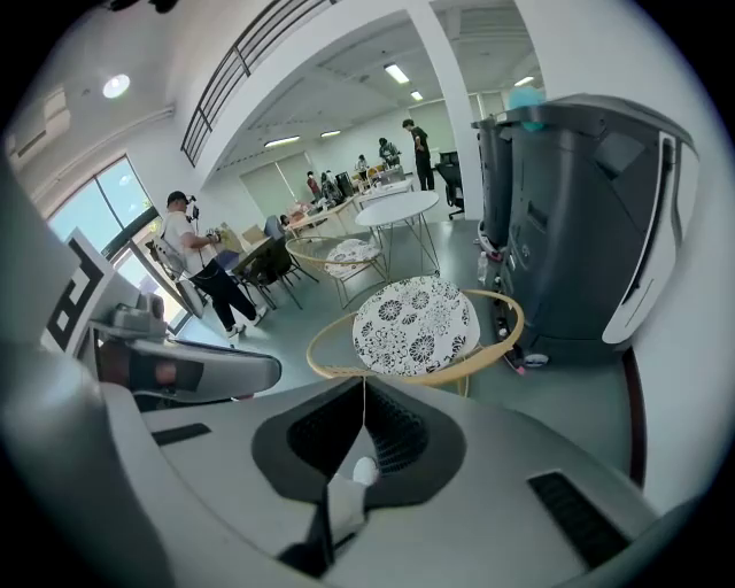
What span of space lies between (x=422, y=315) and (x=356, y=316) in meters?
0.24

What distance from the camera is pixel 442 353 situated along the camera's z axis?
1.462ft

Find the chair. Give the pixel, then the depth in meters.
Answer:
(414, 320), 0.580 meters

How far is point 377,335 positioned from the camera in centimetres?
57.4

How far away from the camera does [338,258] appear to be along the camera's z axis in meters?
1.05

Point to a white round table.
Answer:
(397, 210)

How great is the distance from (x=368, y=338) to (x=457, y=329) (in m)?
0.29

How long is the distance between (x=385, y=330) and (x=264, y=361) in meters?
0.50

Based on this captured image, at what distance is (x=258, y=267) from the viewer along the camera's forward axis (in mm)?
1230

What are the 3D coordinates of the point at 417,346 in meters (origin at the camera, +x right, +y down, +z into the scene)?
(0.151, 0.167, 0.501)

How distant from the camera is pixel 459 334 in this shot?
1.518ft

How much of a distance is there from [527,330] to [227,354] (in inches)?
34.66

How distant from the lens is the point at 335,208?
222.8cm

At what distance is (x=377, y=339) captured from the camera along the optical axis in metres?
0.56

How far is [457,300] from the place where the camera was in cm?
54.1

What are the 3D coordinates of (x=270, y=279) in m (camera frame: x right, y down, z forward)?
(-0.822, -0.097, 1.350)
